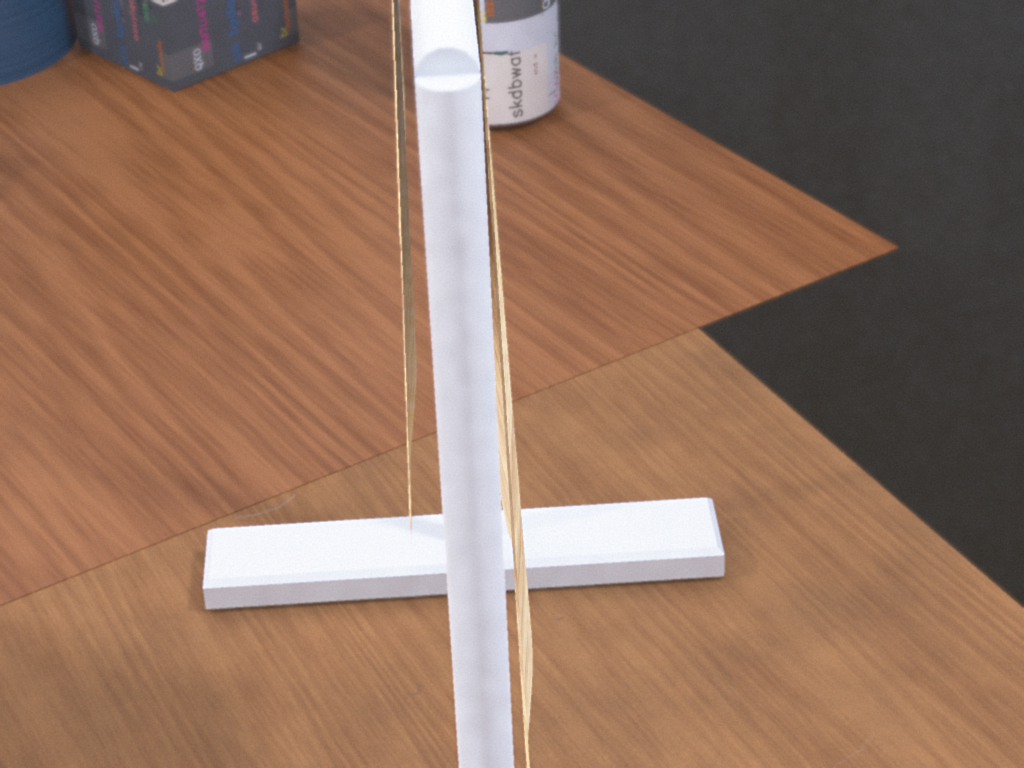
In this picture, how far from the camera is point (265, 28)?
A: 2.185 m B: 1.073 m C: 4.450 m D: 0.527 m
B
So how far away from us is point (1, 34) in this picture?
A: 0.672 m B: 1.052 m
B
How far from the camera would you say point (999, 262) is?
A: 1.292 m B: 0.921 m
A
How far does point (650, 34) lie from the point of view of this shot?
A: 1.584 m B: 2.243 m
A
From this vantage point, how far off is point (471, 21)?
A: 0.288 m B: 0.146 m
A
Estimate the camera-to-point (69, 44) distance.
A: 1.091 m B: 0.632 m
A
